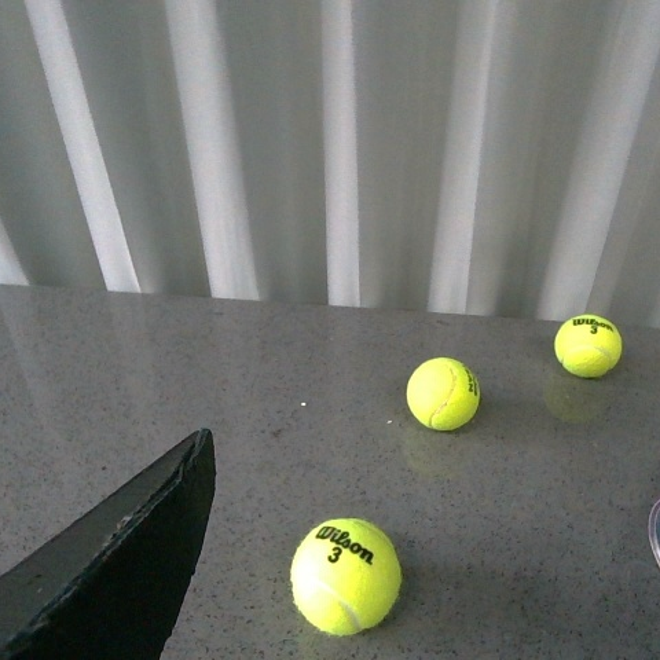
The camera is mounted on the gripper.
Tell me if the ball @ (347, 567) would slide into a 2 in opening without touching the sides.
No
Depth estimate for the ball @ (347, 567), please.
Around 31.7 cm.
